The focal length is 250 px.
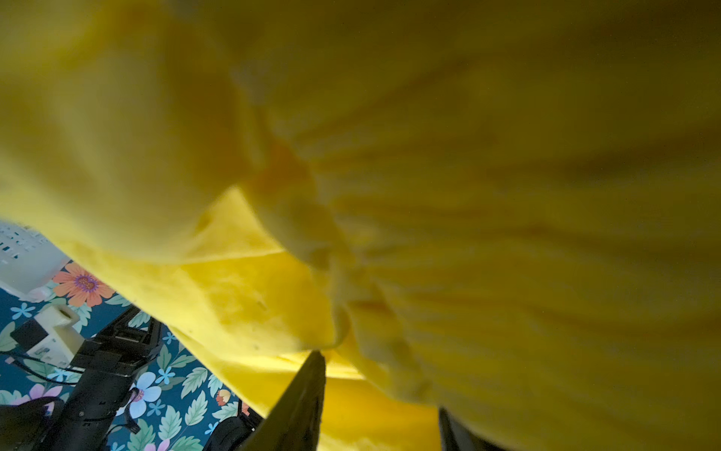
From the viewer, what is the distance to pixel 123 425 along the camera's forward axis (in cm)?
58.1

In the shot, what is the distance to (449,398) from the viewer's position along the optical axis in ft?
0.219

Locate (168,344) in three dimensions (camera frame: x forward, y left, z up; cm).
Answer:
(65.8, 54.9, -31.0)

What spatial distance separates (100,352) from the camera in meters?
0.333

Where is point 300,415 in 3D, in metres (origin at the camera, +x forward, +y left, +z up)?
(0.066, 0.020, -0.049)

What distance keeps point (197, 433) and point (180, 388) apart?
12.0 cm

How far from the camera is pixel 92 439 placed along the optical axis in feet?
1.058

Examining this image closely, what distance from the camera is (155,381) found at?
2.059 ft

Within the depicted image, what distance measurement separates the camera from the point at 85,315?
575mm

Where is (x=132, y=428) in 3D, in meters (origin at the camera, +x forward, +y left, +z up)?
(0.588, 0.575, -0.460)

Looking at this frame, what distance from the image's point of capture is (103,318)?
591mm

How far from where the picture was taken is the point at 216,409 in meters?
0.693

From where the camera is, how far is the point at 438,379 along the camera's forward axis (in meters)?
0.067
